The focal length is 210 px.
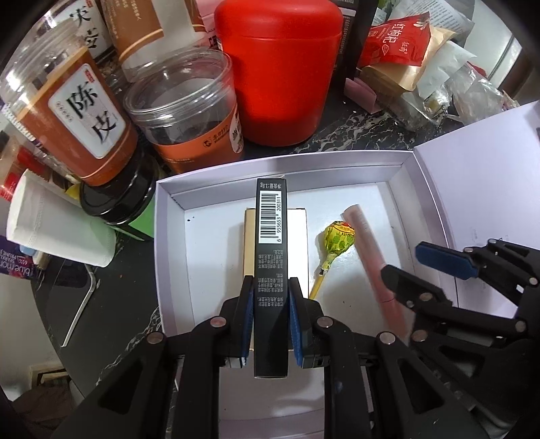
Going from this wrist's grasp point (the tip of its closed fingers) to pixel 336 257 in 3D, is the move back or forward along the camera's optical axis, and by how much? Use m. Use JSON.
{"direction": "forward", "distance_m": 0.043}

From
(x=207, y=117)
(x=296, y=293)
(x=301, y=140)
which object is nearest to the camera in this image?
(x=296, y=293)

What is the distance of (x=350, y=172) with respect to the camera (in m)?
0.170

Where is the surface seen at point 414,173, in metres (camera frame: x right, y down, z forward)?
(0.131, -0.049, 0.148)

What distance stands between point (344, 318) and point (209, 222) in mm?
147

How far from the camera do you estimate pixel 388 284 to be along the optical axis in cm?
12.0

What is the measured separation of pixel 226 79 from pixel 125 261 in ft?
0.630

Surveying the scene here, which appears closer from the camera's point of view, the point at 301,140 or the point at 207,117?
the point at 207,117

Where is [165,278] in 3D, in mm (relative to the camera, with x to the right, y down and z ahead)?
(-70, 34, 126)

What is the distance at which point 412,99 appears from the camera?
0.185 meters

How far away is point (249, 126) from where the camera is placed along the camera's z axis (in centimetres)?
18.0

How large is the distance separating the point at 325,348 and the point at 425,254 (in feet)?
0.378

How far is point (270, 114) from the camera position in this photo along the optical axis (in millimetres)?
160

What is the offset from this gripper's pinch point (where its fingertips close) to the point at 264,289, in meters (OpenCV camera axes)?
(-0.002, -0.004, -0.029)

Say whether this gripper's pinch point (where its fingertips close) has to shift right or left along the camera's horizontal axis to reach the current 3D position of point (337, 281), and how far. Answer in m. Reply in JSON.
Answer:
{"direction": "right", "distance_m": 0.059}

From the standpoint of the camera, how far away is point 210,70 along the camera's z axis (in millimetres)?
102

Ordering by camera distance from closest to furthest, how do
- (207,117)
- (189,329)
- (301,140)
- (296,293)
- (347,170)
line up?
(296,293) → (207,117) → (189,329) → (347,170) → (301,140)

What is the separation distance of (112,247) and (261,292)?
17.9 cm

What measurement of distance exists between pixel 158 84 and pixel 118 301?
200 mm

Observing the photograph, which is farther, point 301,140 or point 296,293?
point 301,140

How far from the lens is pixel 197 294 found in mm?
163

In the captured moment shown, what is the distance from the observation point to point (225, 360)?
0.063 meters

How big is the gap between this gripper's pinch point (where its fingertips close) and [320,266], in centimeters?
6.0

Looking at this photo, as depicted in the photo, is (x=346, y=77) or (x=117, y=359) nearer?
(x=117, y=359)

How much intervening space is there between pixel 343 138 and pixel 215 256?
7.48 inches

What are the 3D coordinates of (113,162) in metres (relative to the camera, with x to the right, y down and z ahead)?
(-0.104, -0.044, 0.105)

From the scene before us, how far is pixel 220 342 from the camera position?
0.070 meters
